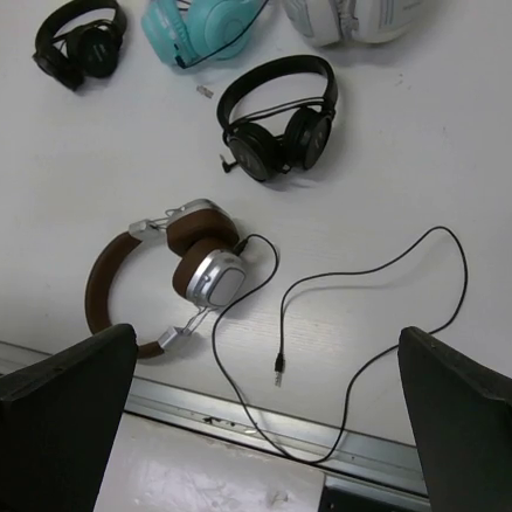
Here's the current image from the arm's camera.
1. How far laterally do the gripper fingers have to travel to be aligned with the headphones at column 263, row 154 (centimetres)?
1.8cm to the left
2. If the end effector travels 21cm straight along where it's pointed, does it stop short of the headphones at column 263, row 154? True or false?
true
